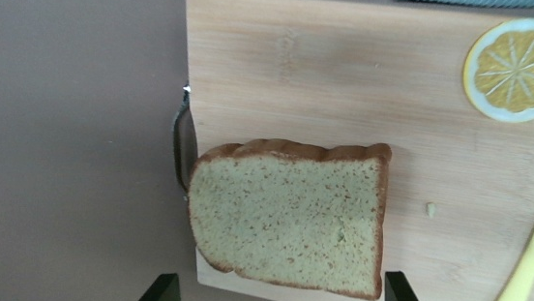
What is the projected distance from the fingertips to the matt wooden board at (315, 65) along the approach direction?
Answer: 85 mm
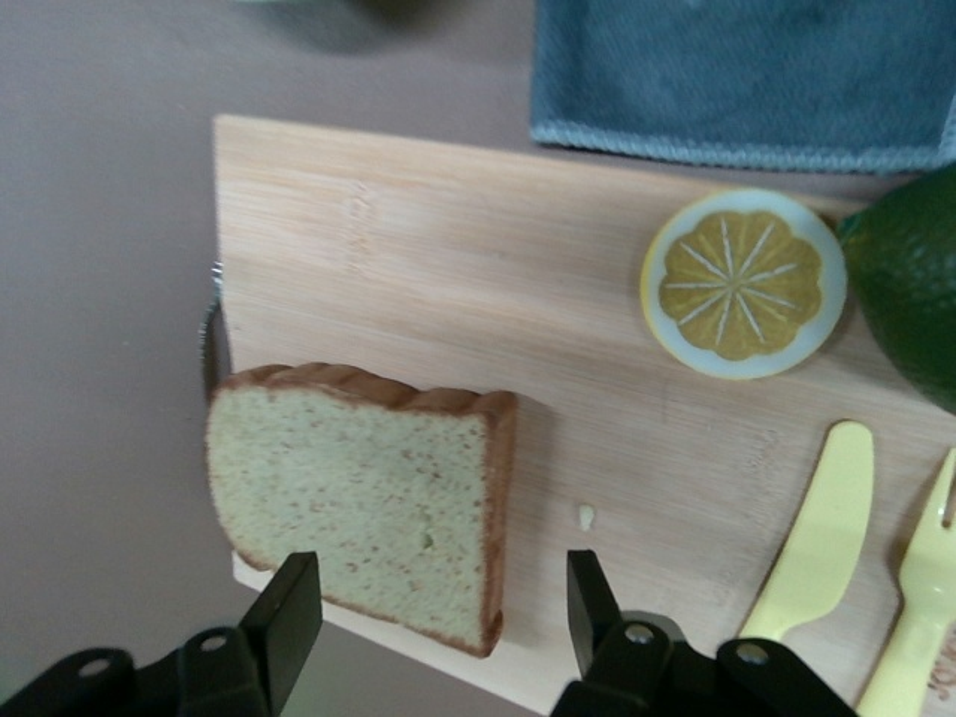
What is the projected distance from the fingertips to the slice at (359, 501) along the approach direction?
Answer: 78 mm
